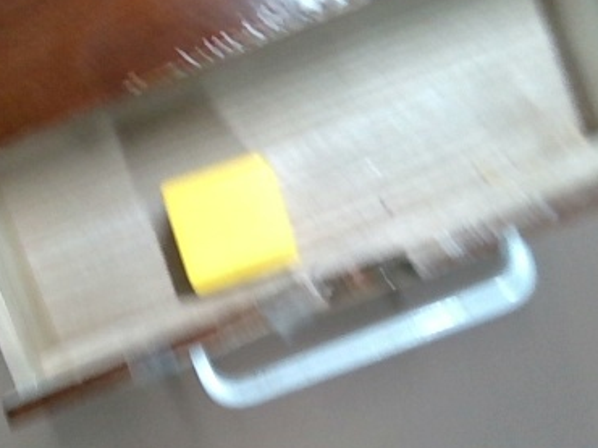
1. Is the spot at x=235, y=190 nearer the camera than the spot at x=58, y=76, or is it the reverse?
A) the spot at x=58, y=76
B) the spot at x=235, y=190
A)
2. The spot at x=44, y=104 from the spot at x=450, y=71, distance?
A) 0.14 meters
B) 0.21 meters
B)
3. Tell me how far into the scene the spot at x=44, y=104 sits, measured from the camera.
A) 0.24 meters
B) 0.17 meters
A)
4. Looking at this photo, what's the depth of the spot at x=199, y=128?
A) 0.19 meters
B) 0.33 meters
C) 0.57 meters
B)
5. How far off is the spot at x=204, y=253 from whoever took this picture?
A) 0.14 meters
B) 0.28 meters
B)
